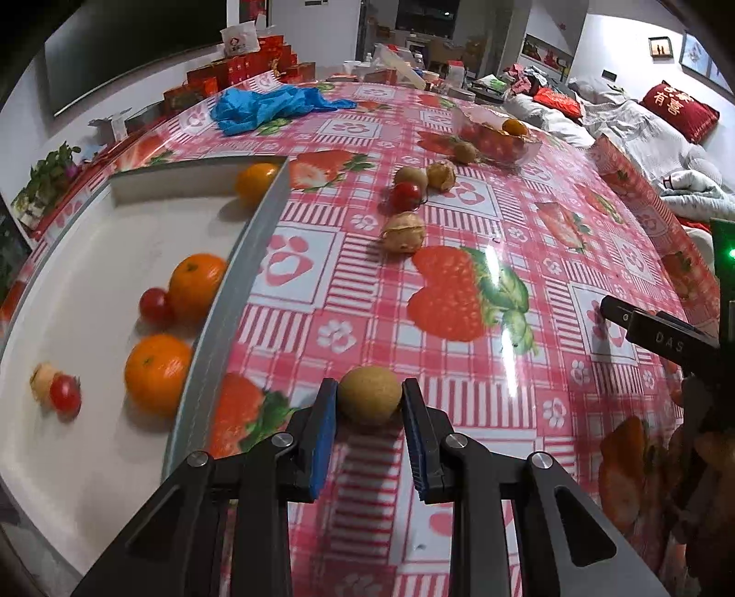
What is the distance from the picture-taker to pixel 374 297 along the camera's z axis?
0.162 meters

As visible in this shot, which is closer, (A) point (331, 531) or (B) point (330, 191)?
(A) point (331, 531)

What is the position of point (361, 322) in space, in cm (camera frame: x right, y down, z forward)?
(-0.4, 0.4, 15.3)

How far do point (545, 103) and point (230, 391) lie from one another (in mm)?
2561

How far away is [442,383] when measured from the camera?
0.449ft

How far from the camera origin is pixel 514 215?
0.231 metres

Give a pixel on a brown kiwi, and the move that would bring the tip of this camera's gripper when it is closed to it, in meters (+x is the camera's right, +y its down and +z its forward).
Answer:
(370,401), offset (0.001, -0.002, -0.027)

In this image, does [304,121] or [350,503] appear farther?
[304,121]

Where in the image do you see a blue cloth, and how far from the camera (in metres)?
(271, 106), 0.292 metres

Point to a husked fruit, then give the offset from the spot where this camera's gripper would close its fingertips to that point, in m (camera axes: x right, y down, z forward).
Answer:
(403,232), offset (0.021, -0.085, 0.039)

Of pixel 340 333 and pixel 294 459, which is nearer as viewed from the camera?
pixel 294 459

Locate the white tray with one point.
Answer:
[83, 257]

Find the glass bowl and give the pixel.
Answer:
(494,138)

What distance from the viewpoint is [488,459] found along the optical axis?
0.212 feet

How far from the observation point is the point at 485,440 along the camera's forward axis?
0.121 meters

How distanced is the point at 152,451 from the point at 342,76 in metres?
1.138

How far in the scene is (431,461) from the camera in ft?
0.225

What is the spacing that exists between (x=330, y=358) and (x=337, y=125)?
0.320 metres

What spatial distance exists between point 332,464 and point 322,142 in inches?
12.16

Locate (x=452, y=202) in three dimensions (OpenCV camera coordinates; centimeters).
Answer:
(7.2, -9.7, 22.7)

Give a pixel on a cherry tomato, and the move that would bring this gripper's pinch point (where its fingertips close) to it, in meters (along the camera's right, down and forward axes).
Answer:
(407,196), offset (0.028, -0.122, 0.067)

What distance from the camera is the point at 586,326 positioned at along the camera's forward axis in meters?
0.167

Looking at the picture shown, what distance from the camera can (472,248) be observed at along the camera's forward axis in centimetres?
19.5
